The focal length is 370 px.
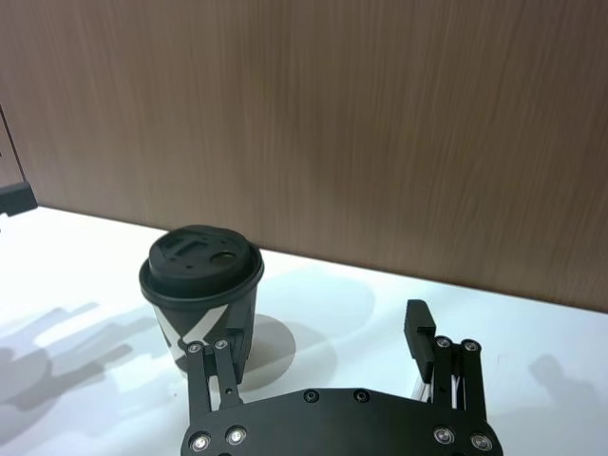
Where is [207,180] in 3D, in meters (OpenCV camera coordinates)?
(-0.123, -0.061, 0.468)

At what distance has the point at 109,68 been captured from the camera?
0.44m

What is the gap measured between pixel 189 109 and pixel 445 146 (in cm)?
28.5

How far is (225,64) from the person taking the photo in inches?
15.49

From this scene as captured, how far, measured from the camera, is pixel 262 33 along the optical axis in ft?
1.21

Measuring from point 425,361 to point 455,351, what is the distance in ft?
0.04

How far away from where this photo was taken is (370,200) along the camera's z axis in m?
0.41

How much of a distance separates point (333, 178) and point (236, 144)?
121mm

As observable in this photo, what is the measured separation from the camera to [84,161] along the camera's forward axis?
0.52 meters

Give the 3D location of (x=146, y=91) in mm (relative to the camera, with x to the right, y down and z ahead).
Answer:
(-188, -162, 438)

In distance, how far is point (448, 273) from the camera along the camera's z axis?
0.42 m

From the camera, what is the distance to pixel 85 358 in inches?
12.50

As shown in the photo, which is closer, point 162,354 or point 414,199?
point 162,354

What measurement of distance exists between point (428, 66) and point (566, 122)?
128 millimetres

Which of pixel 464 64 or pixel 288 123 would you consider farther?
pixel 288 123

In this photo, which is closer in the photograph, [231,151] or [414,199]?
[414,199]

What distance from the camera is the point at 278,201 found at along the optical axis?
0.45 m

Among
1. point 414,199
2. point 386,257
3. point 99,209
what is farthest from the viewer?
point 99,209

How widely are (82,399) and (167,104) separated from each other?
31.7cm

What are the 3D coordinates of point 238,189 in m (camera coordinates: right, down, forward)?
(-0.082, -0.048, 0.460)

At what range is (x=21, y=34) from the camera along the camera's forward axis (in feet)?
1.50

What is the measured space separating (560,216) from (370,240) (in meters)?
0.19

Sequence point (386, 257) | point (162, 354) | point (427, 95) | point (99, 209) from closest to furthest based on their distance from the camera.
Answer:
1. point (162, 354)
2. point (427, 95)
3. point (386, 257)
4. point (99, 209)
